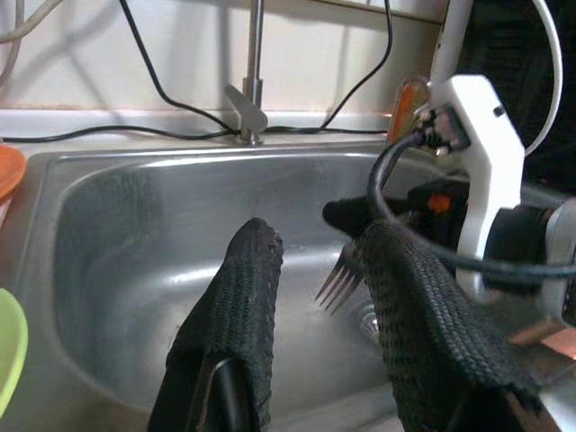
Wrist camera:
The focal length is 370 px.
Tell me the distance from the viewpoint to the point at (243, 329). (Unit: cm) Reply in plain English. Roughly 6.2 cm from the viewpoint.
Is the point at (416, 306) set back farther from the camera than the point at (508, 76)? no
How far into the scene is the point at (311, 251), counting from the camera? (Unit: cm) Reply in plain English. Depth: 58.3 cm.
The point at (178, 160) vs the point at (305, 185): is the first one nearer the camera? yes
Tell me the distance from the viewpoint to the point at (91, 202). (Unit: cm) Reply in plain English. The depth is 35.5 cm.
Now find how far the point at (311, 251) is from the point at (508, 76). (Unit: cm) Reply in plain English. My estimate is 37.4 cm.
